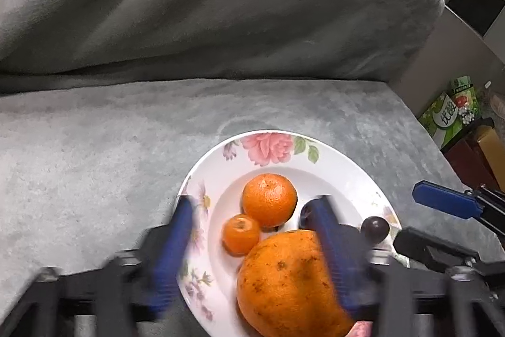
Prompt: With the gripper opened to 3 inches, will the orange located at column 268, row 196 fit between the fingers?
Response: Yep

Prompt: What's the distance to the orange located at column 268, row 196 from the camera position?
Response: 7 inches

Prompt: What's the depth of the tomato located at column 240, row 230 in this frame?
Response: 7 inches

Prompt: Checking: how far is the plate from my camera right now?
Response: 9 inches

